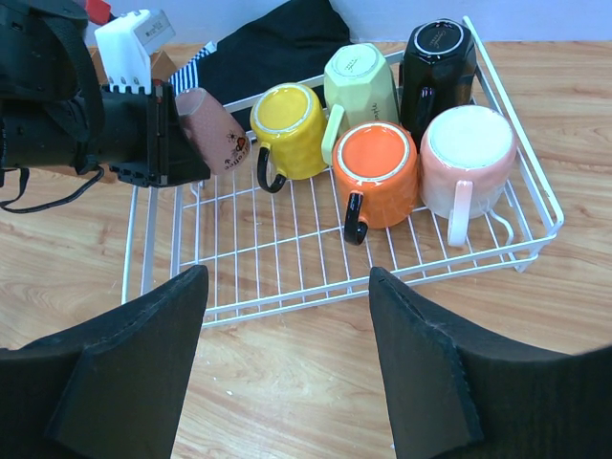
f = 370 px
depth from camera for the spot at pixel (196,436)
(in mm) 423mm
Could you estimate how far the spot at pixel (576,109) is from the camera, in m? 0.47m
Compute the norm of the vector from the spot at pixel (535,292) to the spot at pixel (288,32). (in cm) 50cm
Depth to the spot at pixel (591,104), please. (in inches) 18in
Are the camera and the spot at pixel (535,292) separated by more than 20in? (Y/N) N
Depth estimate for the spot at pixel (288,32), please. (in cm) 59cm
